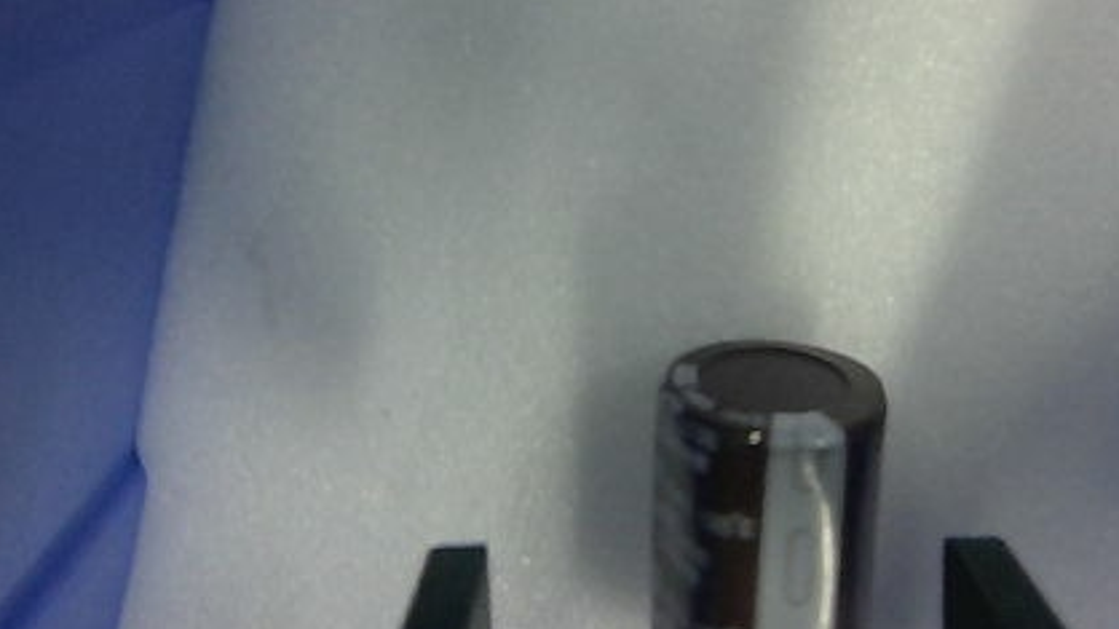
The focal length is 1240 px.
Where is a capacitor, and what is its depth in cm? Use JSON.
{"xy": [766, 426], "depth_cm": 16.8}
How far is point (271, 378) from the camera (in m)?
0.205
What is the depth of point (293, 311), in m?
0.202
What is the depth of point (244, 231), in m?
0.199
